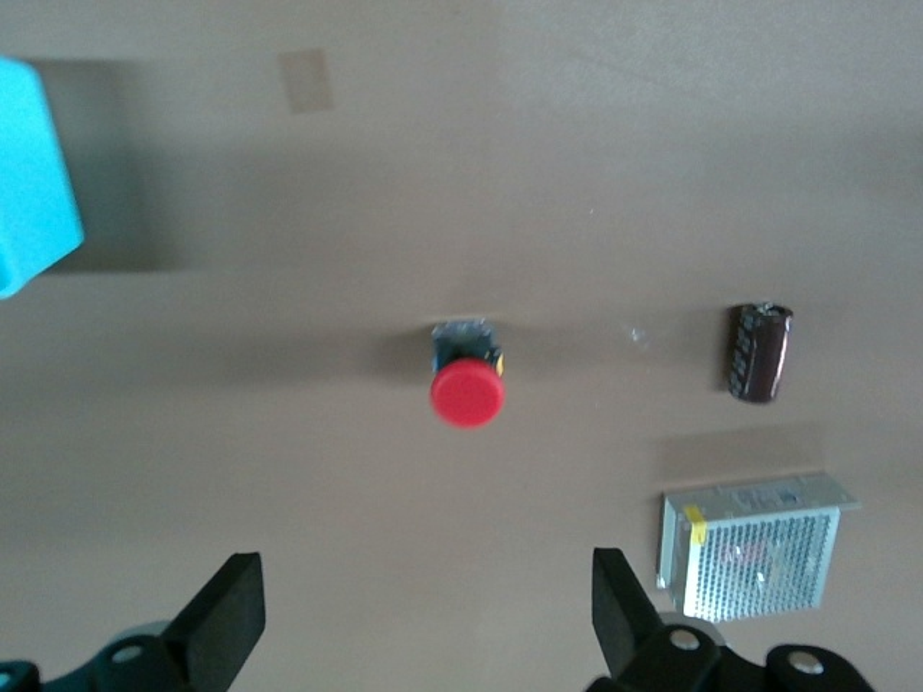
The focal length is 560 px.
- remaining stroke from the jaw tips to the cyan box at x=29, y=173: 11.8 cm
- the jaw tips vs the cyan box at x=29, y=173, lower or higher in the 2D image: lower
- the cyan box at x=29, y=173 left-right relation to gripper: left
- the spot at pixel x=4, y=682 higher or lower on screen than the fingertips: lower
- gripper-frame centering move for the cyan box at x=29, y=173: left by 20.3 cm and up by 13.9 cm
